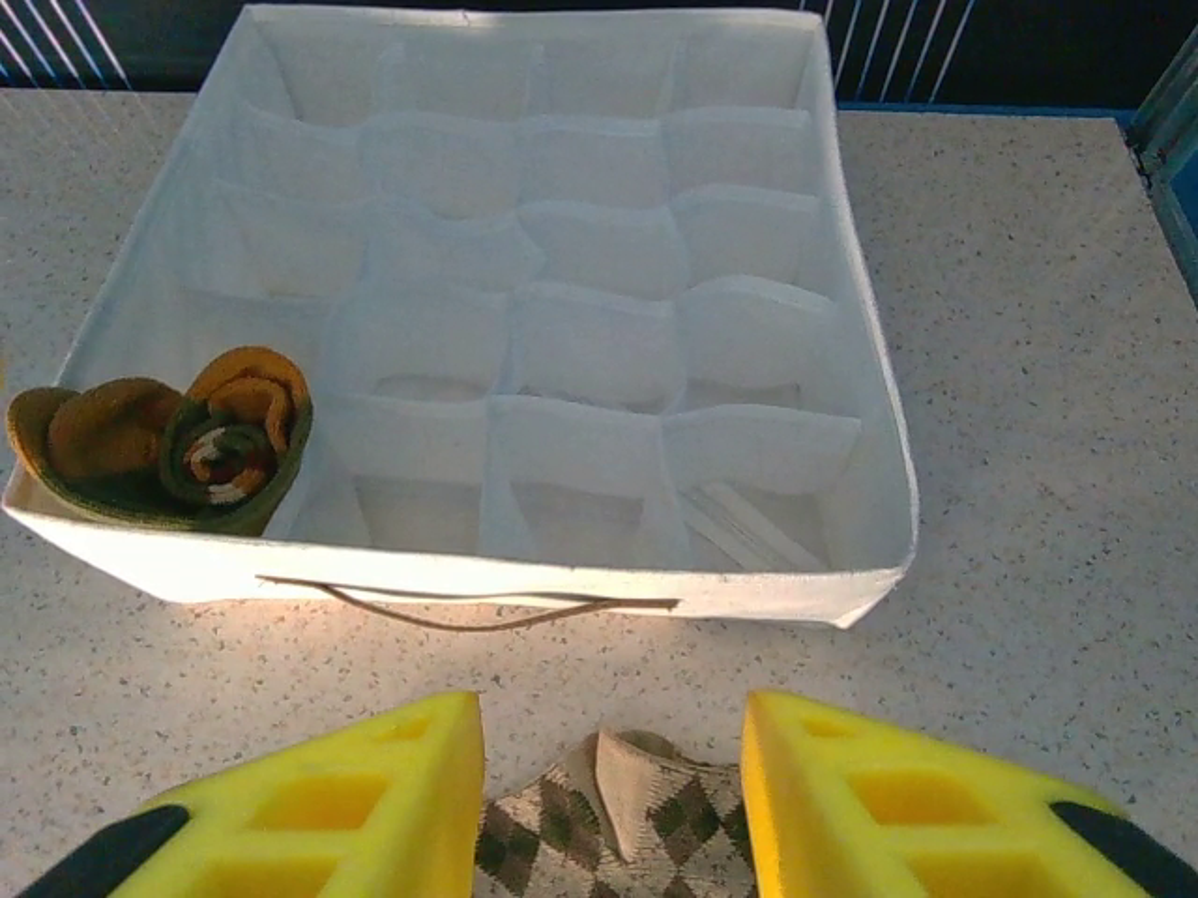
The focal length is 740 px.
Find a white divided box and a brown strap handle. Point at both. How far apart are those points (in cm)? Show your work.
White divided box: at (547, 247), depth ≈ 35.3 cm
Brown strap handle: at (397, 616), depth ≈ 34.4 cm
Difference in the image plane ≈ 18.9 cm
Depth difference = 35.3 - 34.4 = 0.9 cm
Total distance = √(difference in the image plane² + depth difference²) = √(18.9² + 0.9²) = 18.9 cm
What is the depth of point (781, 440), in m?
0.301
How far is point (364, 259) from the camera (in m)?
0.354
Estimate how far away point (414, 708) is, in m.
0.086
